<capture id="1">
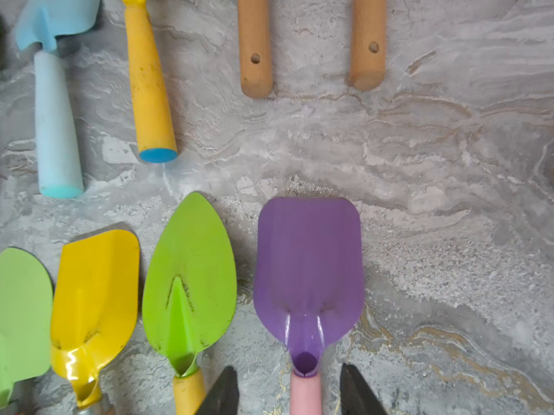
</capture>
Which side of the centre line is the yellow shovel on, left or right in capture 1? left
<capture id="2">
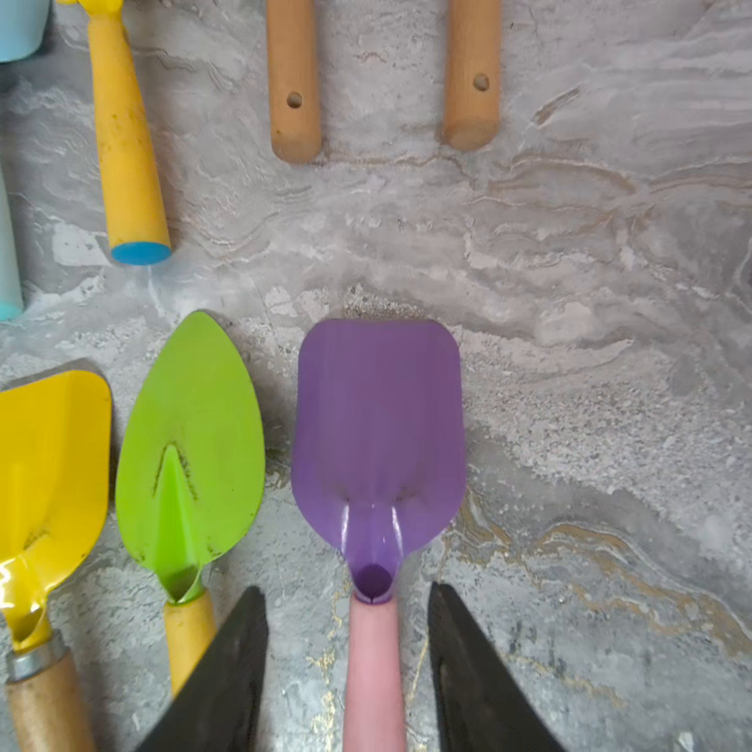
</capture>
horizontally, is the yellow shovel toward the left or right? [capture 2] left
